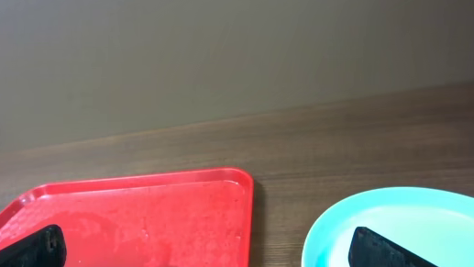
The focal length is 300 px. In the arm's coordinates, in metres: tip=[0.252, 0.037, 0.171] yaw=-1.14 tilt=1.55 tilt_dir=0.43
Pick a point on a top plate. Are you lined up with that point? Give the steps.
Top plate: pixel (443, 224)
Spot straight below the gripper: below the picture
Offset right in the picture ≈ 0.186 m
Offset up in the picture ≈ 0.141 m
Picture right, in the arm's axes = (cos(yaw), sin(yaw)) = (cos(-1.14), sin(-1.14)) = (0.418, -0.909)
Picture up, in the arm's axes = (-sin(yaw), cos(yaw)) = (0.909, 0.418)
Move = offset right × picture right + offset up × picture up = 0.186 × (0.418, -0.909) + 0.141 × (0.909, 0.418) = (0.206, -0.110) m
Goal = tip + move = (0.252, 0.037) + (0.206, -0.110) = (0.458, -0.073) m
Distance to move = √(0.206² + (-0.110)²) = 0.234 m
Lined up (within 0.02 m)? 0.234 ≥ 0.02, so no
